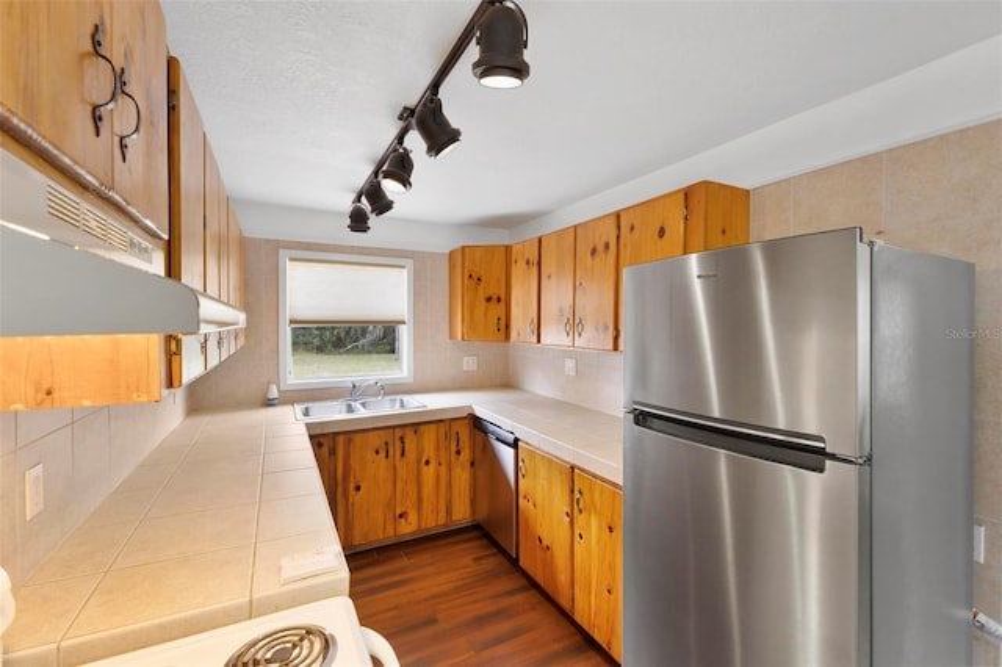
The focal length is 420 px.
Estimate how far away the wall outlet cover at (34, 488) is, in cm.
100.5
